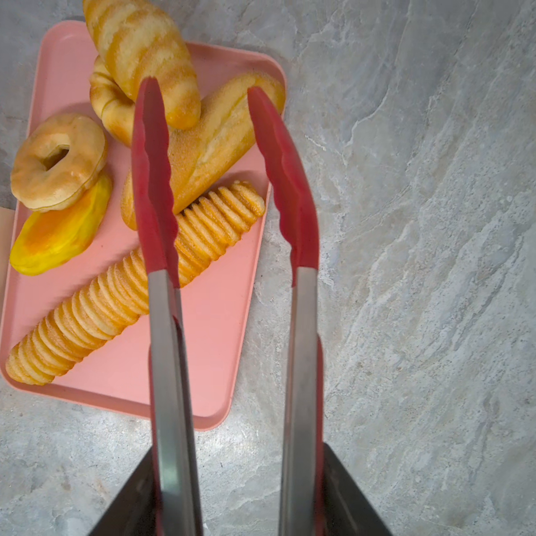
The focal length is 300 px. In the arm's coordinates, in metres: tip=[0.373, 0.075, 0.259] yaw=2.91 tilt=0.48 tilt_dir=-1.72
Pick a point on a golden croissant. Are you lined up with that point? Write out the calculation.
Golden croissant: pixel (135, 34)
Where the gripper would land: (250, 336)
Error right in the image ≈ -0.090 m
Error up in the image ≈ 0.232 m
Image right, in the arm's axes = (cos(yaw), sin(yaw)) = (cos(2.91), sin(2.91)) = (-0.973, 0.230)
Image up, in the arm's axes = (-sin(yaw), cos(yaw)) = (-0.230, -0.973)
Move = error right · image right + error up · image up = -0.090 · (-0.973, 0.230) + 0.232 · (-0.230, -0.973) = (0.034, -0.246) m
Goal = tip + move = (0.373, 0.075) + (0.034, -0.246) = (0.407, -0.171) m
Distance to move = √(0.034² + (-0.246)²) = 0.248 m
Lined up (within 0.02 m)? 0.248 ≥ 0.02, so no
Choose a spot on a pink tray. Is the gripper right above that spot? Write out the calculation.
Pink tray: pixel (108, 382)
Where the gripper would land: (250, 336)
Error right in the image ≈ -0.162 m
Error up in the image ≈ -0.051 m
Image right, in the arm's axes = (cos(yaw), sin(yaw)) = (cos(2.91), sin(2.91)) = (-0.973, 0.230)
Image up, in the arm's axes = (-sin(yaw), cos(yaw)) = (-0.230, -0.973)
Move = error right · image right + error up · image up = -0.162 · (-0.973, 0.230) + (-0.051) · (-0.230, -0.973) = (0.169, 0.012) m
Goal = tip + move = (0.373, 0.075) + (0.169, 0.012) = (0.542, 0.087) m
Distance to move = √(0.169² + 0.012²) = 0.169 m
Lined up (within 0.02 m)? 0.169 ≥ 0.02, so no
